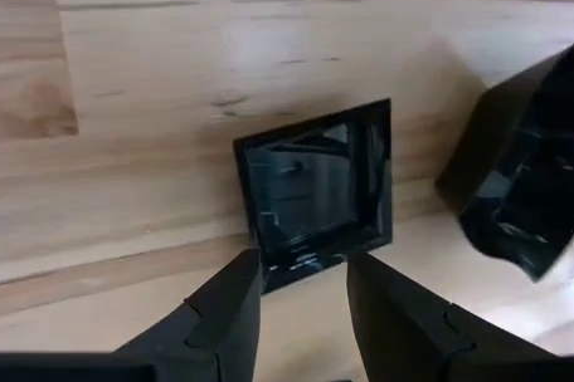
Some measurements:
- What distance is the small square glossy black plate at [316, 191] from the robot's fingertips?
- Estimated at 5.2 cm.
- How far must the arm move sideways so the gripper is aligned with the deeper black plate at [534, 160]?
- Probably 12.3 cm to the right.
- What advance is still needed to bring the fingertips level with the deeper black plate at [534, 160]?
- Looks like 10.6 cm.
